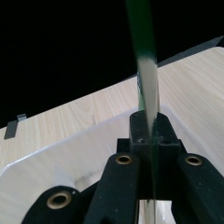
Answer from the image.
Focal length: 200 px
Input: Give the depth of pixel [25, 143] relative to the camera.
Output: That's 16.0 in.
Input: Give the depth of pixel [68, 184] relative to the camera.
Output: That's 12.8 in.
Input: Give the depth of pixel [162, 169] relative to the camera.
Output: That's 3.0 in.
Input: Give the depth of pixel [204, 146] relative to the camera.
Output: That's 12.5 in.
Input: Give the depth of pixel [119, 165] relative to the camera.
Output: That's 2.7 in.
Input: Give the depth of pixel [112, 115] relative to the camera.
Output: That's 15.9 in.
